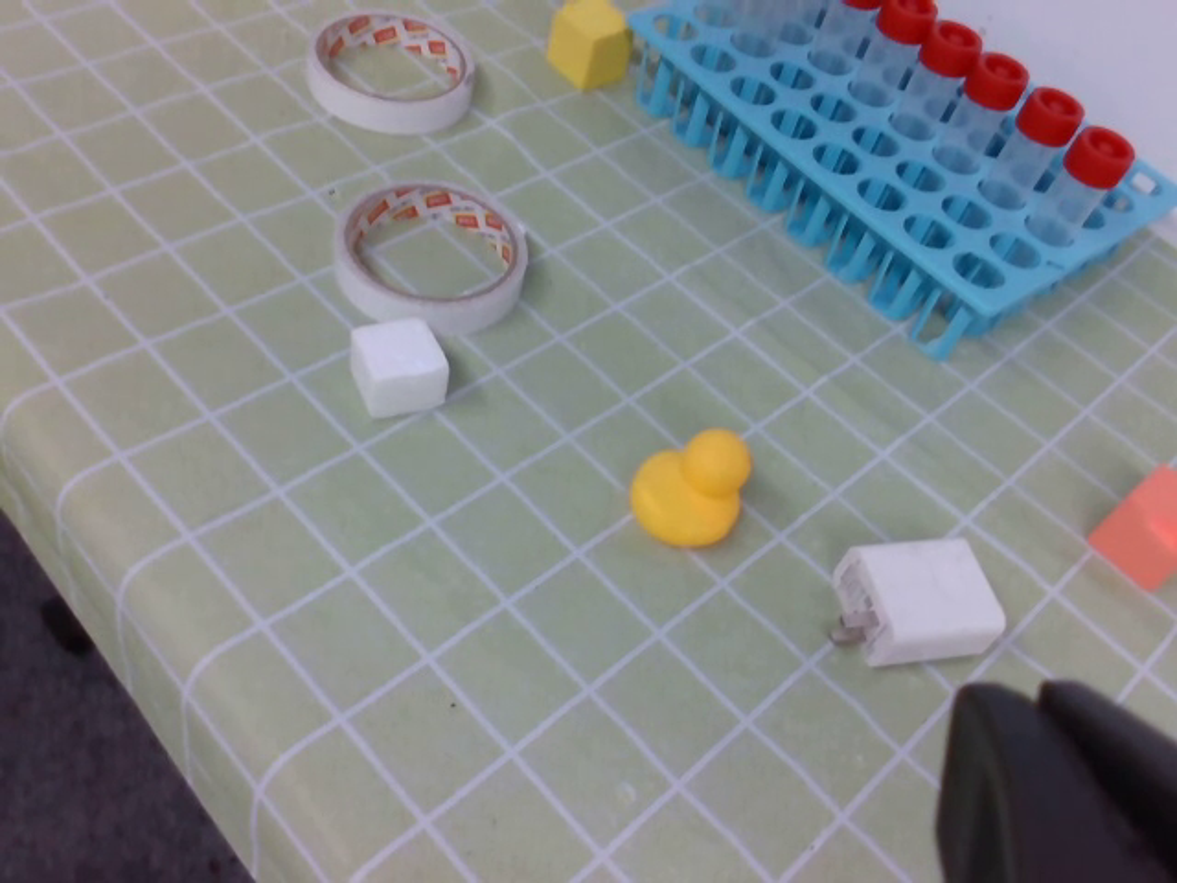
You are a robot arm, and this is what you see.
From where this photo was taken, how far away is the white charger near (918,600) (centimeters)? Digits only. 44.8
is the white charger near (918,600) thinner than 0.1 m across Yes
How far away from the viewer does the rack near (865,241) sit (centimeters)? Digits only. 58.8
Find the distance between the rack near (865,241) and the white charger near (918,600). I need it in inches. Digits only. 8.7
